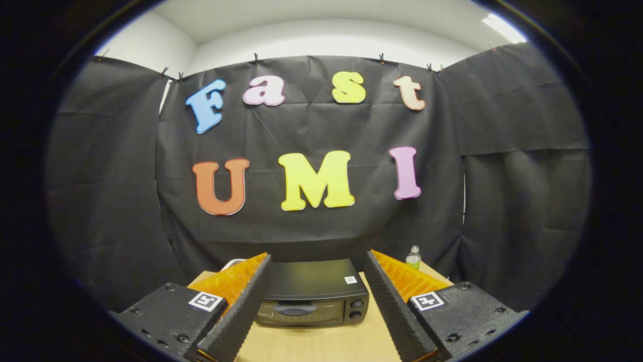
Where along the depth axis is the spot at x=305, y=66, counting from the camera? About 881 millimeters.
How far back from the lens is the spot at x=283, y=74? About 881 millimeters.
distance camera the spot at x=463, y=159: About 889 millimeters.
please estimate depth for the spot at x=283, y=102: About 875 millimeters.
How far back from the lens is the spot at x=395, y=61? About 892 millimeters.
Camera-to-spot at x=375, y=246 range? About 886 millimeters.
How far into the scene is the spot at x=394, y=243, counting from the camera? About 898 millimeters.
